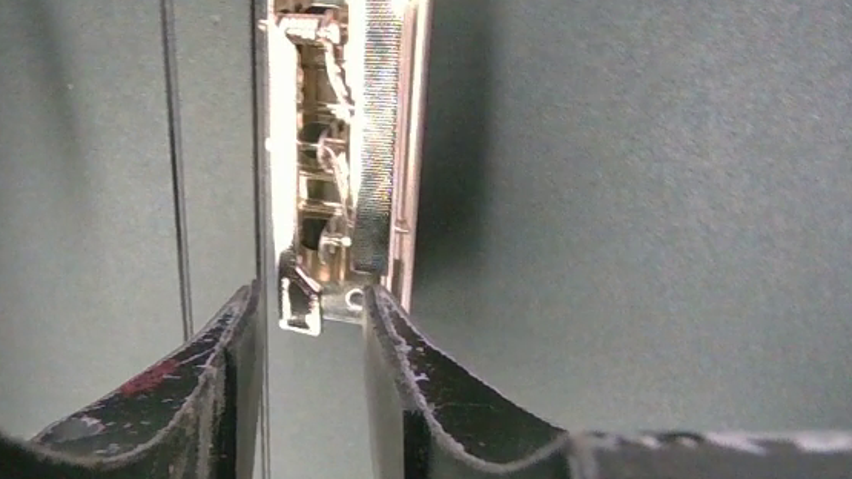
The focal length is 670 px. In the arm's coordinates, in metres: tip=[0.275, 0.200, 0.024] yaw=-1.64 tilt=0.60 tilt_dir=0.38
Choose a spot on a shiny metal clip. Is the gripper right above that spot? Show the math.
Shiny metal clip: pixel (347, 92)
Going straight down, the gripper lands at: (312, 297)
Error right in the picture ≈ 0.007 m
Error up in the picture ≈ 0.046 m
Picture right, in the arm's axes = (cos(yaw), sin(yaw)) = (cos(-1.64), sin(-1.64)) = (-0.069, -0.998)
Picture up, in the arm's axes = (-sin(yaw), cos(yaw)) = (0.998, -0.069)
Move = error right × picture right + error up × picture up = 0.007 × (-0.069, -0.998) + 0.046 × (0.998, -0.069) = (0.045, -0.010) m
Goal = tip + move = (0.275, 0.200) + (0.045, -0.010) = (0.320, 0.190) m
Length of the move = √(0.045² + (-0.010)²) = 0.046 m
Lined up (within 0.02 m)? 0.046 ≥ 0.02, so no
